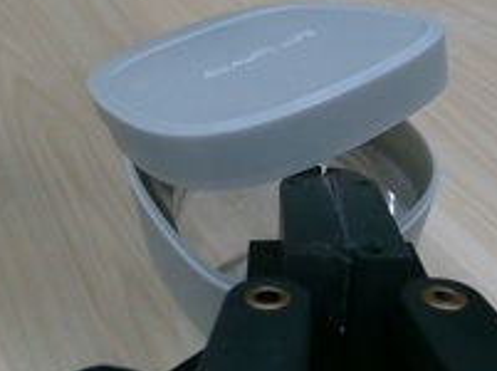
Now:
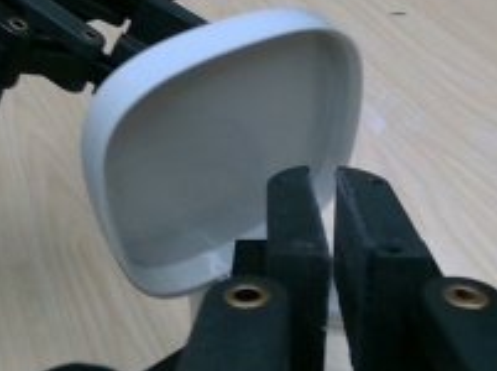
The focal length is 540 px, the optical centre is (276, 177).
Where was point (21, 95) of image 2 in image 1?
out of view
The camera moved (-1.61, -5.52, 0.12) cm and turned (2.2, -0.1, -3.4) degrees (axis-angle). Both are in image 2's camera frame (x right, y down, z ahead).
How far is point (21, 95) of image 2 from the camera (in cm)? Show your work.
In image 1: out of view, so can't triangulate
Depth by eye ≈ 36.7 cm
